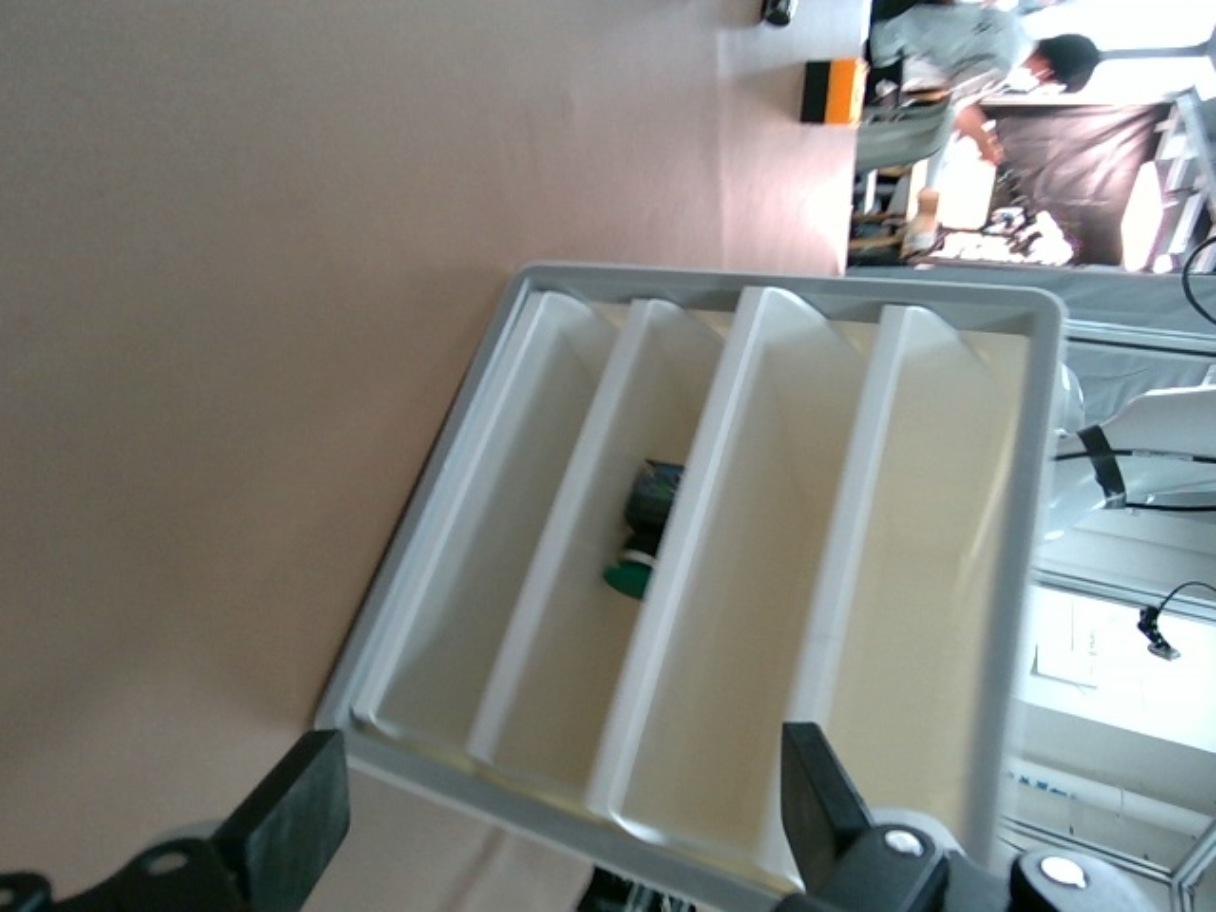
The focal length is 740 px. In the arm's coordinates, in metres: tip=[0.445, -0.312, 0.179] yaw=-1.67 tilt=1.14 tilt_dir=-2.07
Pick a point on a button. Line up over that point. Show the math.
Button: pixel (641, 542)
Where the gripper would land: (82, 556)
Error right in the picture ≈ 0.226 m
Error up in the picture ≈ -0.097 m
Picture right, in the arm's axes = (cos(yaw), sin(yaw)) = (cos(-1.67), sin(-1.67)) = (-0.099, -0.995)
Picture up, in the arm's axes = (-sin(yaw), cos(yaw)) = (0.995, -0.099)
Move = error right × picture right + error up × picture up = 0.226 × (-0.099, -0.995) + (-0.097) × (0.995, -0.099) = (-0.119, -0.215) m
New position = tip + move = (0.445, -0.312) + (-0.119, -0.215) = (0.326, -0.527) m
Distance to move = √((-0.119)² + (-0.215)²) = 0.246 m
Lined up before the move (within 0.02 m)? 0.246 ≥ 0.02, so no
